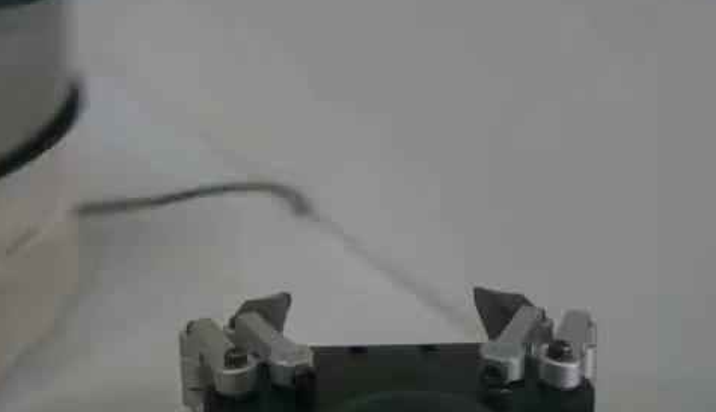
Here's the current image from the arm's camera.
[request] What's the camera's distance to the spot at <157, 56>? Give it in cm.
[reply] Roughly 62.9 cm.
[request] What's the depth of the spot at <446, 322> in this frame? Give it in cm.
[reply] Approximately 45.5 cm.
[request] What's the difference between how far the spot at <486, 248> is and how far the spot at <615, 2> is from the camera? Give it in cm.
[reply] Roughly 11.8 cm farther from the camera.
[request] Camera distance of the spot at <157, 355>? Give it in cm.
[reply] Depth: 35.1 cm.
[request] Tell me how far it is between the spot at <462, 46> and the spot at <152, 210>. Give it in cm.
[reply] Roughly 31.8 cm in a straight line.
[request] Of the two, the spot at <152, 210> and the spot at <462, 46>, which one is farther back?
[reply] The spot at <152, 210> is the more distant one.
